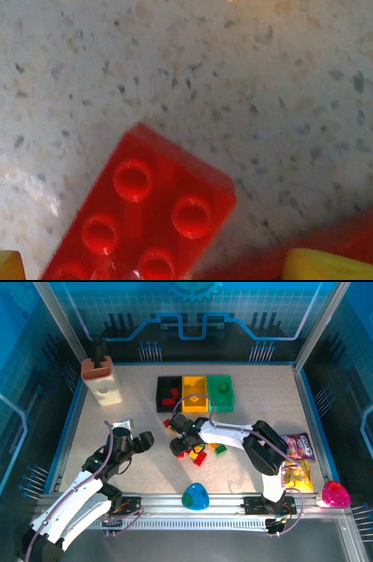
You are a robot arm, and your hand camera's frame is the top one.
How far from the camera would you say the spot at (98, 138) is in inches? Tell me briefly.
Maybe 4.5 inches.
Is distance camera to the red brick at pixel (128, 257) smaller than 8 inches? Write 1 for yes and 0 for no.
1
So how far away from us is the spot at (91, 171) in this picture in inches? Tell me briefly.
4.6 inches.
